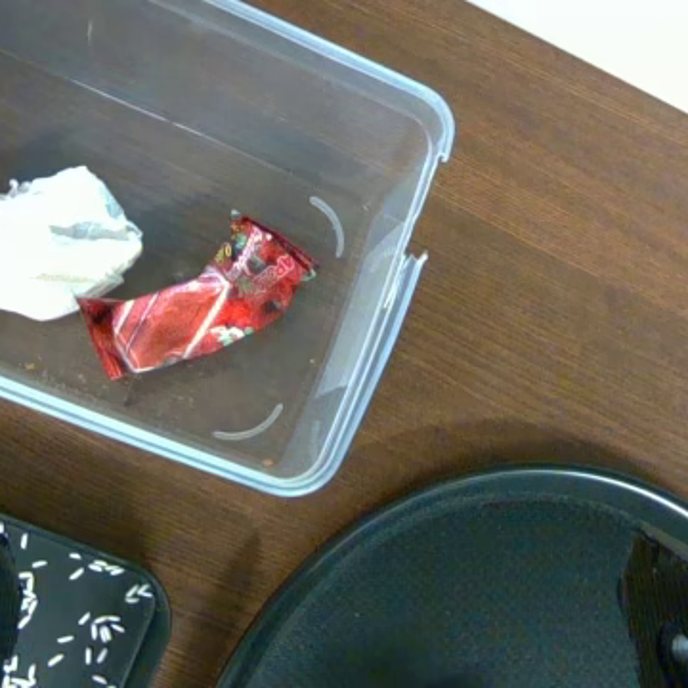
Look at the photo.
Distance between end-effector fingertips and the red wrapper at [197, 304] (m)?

about 0.211 m

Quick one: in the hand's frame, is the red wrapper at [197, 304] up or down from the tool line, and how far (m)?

down by 0.038 m

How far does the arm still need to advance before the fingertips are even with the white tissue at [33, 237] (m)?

about 0.211 m

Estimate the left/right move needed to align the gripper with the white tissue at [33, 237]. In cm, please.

left by 13.7 cm

